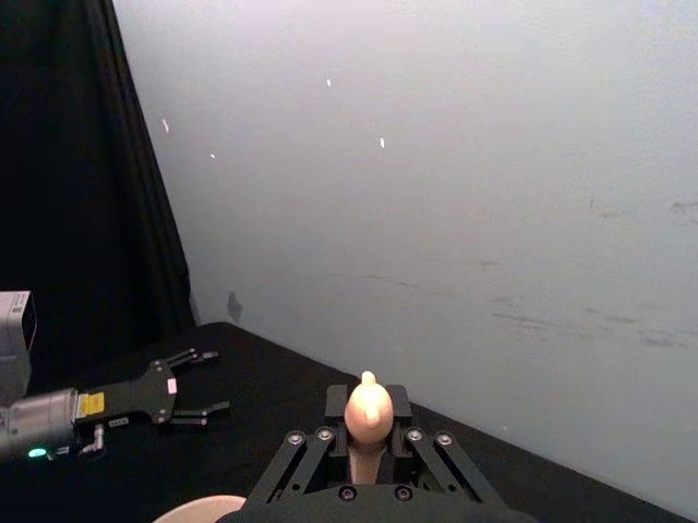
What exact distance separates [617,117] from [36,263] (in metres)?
1.05

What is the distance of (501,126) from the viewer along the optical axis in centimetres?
41.4

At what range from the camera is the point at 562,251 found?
1.331 ft

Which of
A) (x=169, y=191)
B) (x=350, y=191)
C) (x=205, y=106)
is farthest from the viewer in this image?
(x=169, y=191)

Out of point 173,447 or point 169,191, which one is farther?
point 169,191

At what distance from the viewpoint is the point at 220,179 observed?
0.83 m

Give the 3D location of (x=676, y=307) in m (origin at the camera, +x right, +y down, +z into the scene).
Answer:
(0.273, 0.038, 0.351)

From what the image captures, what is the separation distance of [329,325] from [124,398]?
1.104ft

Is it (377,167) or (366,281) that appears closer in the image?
(377,167)

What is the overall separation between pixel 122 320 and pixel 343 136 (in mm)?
773

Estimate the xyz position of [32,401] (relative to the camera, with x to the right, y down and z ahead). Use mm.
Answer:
(-309, 138, 418)

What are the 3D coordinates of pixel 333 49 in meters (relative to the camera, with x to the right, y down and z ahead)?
(-0.017, -0.267, 0.538)

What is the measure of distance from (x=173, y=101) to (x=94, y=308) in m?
0.51

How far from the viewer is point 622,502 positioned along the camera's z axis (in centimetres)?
40.5

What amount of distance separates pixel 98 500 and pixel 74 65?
87.0cm

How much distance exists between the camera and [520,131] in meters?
0.40

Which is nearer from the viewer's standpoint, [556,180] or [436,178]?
[556,180]

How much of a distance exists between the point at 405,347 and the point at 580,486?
253 millimetres

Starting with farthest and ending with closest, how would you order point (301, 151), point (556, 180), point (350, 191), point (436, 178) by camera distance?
point (301, 151) → point (350, 191) → point (436, 178) → point (556, 180)

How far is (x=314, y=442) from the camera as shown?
5.13 inches

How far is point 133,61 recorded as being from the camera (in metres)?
0.96

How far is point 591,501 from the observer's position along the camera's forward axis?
410mm

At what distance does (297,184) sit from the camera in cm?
66.5
